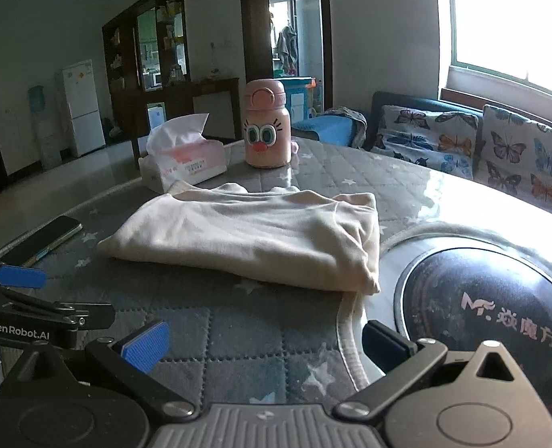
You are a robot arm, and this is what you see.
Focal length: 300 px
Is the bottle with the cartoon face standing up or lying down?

It is standing upright on the table.

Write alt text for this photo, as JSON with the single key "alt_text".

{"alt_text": "A pale cloth lies on a dark table in front of a black gripper, with a room in the background."}

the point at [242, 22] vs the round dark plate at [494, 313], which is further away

point at [242, 22]

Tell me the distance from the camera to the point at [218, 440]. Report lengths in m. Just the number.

0.043

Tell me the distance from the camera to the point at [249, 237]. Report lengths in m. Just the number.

0.280

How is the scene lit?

Bright daylight comes in through a window at the upper right and reflects off the tabletop.

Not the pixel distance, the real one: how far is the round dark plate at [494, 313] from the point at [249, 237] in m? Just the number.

0.241

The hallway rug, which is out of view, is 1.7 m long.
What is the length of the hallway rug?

1.7 m

